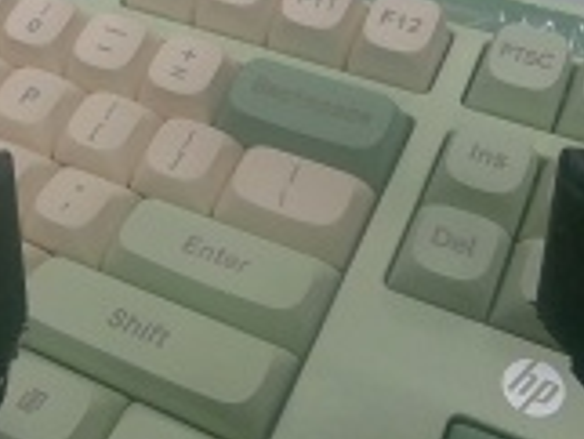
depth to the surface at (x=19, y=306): 0.09 m
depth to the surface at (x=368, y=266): 0.15 m
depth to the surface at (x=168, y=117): 0.16 m
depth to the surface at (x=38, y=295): 0.14 m
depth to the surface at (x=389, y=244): 0.15 m
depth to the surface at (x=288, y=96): 0.16 m
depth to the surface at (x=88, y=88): 0.17 m
